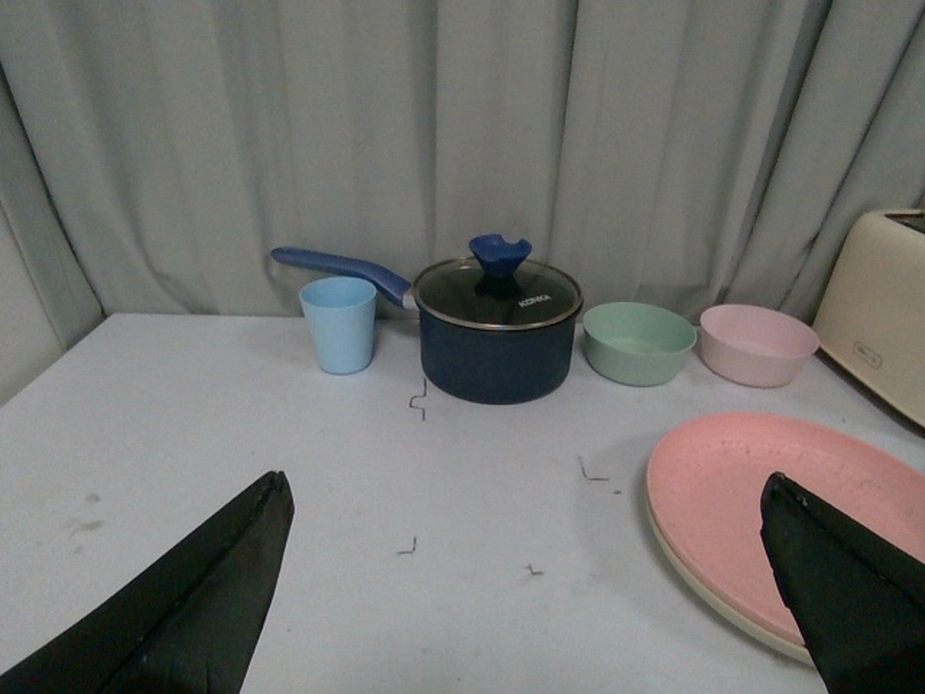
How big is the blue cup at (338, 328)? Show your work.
Physical size: about 10.2 cm
Endpoints: (338, 276), (338, 373)
Size in the image = 373 - 276 = 97 px
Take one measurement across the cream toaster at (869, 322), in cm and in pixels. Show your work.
Physical size: about 18.1 cm
Endpoints: (869, 213), (869, 388)
Size in the image = 388 - 213 = 175 px
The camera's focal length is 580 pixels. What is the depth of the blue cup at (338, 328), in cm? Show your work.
Distance = focal length * physical size / size in the image = 580 * 10.2 / 97 = 61.0 cm
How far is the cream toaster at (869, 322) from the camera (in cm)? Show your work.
Distance = focal length * physical size / size in the image = 580 * 18.1 / 175 = 60.0 cm
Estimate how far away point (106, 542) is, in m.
0.413
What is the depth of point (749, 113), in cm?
55.3
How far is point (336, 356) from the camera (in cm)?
59.0
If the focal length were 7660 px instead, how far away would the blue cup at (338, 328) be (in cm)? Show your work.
Distance = focal length * physical size / size in the image = 7660 * 10.2 / 97 = 805.5 cm
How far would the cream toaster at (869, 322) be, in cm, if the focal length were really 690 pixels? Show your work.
Distance = focal length * physical size / size in the image = 690 * 18.1 / 175 = 71.4 cm
